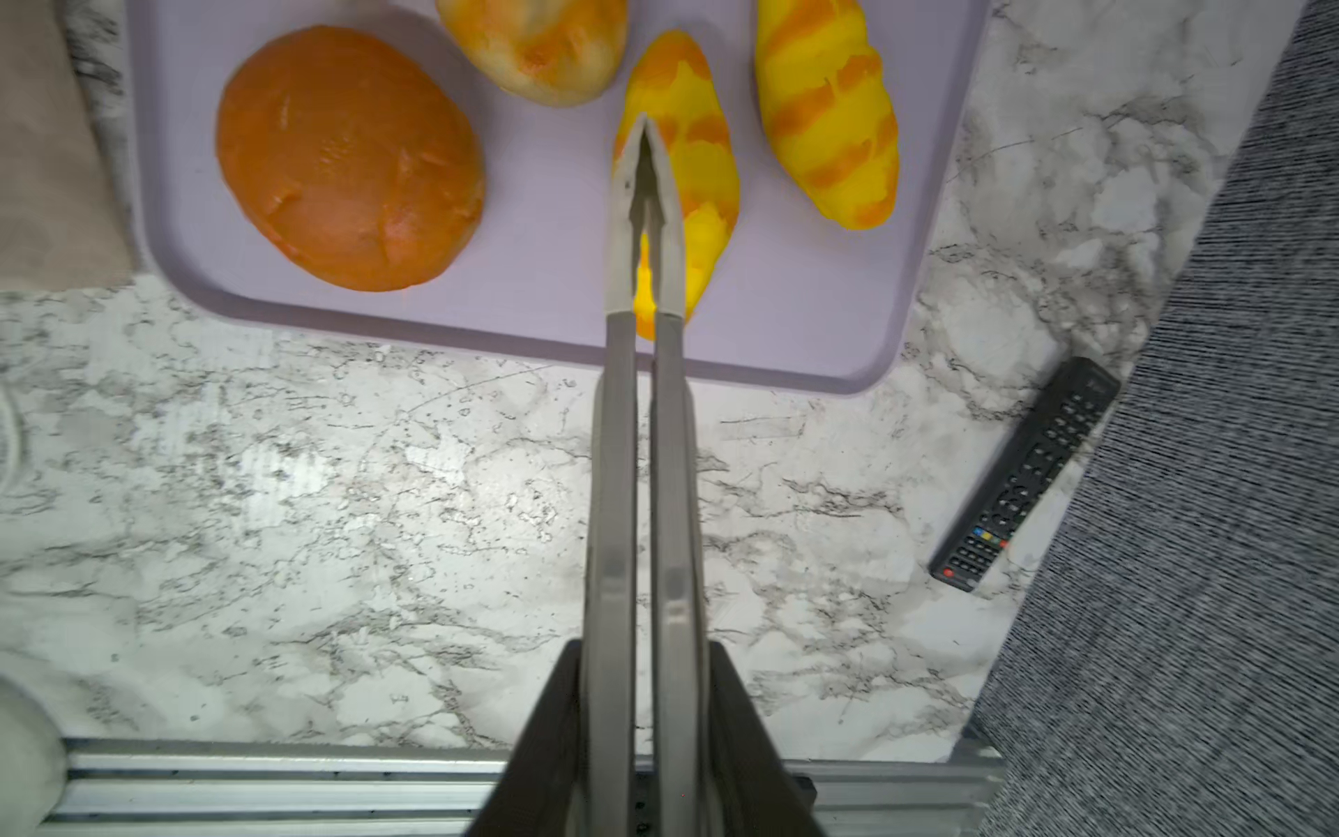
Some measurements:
**Question:** Would the black remote be cut away before the middle if you cropped the photo bit by bit from its right side?
**Answer:** yes

**Question:** Compared with the spot now at the image centre, does the black remote slip out of the picture later or earlier when the camera turns left?
**Answer:** earlier

